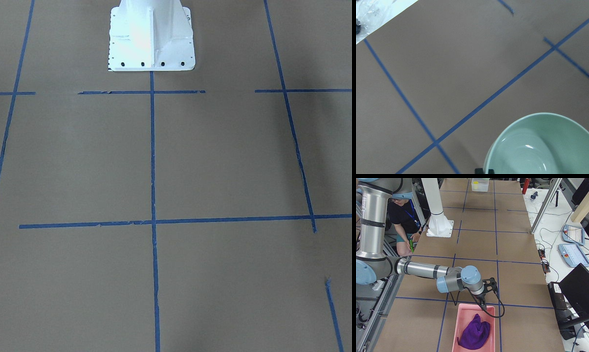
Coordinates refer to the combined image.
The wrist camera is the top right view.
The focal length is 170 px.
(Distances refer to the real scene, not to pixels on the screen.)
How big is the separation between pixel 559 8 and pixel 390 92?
0.528 m

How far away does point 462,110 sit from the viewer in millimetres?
430

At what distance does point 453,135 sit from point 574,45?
0.388 metres

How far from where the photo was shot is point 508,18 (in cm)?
48.5

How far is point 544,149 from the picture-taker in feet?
0.722

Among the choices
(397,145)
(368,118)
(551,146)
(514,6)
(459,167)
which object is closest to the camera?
(551,146)

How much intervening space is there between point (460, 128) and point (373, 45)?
0.370 meters

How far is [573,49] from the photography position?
0.437 m

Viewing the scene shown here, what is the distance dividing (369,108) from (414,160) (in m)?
0.193

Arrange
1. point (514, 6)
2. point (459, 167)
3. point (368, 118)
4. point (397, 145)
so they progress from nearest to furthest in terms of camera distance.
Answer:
point (459, 167) < point (397, 145) < point (368, 118) < point (514, 6)

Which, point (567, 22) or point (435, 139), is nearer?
point (435, 139)

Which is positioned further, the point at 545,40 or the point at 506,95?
the point at 545,40

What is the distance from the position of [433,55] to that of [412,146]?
25.0 cm

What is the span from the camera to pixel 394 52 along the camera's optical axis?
500mm

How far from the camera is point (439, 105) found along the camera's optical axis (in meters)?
0.440

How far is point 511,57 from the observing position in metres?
0.453

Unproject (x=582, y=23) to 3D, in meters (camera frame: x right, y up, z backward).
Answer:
(0.298, 0.174, -0.454)

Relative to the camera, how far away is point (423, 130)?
427 mm

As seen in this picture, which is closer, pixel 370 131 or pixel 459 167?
pixel 459 167

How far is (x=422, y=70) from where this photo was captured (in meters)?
0.473

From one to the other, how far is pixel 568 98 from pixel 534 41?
171mm

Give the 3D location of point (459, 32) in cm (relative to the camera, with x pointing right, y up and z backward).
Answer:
(-3.9, 16.4, -49.3)

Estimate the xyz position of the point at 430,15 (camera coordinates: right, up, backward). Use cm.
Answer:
(-12.9, 22.6, -52.1)
